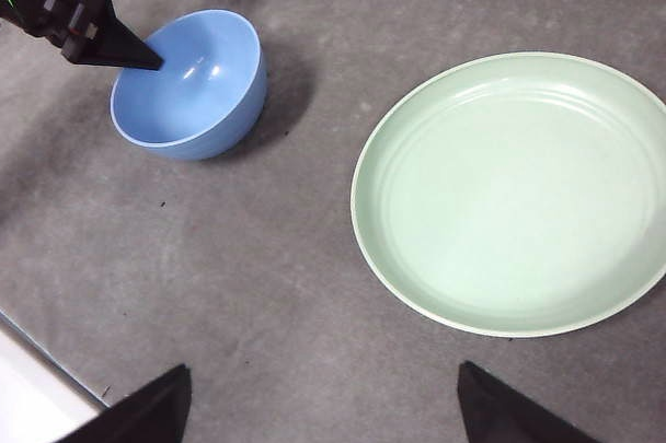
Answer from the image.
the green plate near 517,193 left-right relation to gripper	right
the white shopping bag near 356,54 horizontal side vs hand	Can't see any white shopping bag
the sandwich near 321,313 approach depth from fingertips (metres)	No sandwich in view
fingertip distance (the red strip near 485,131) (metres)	Can't see any red strip
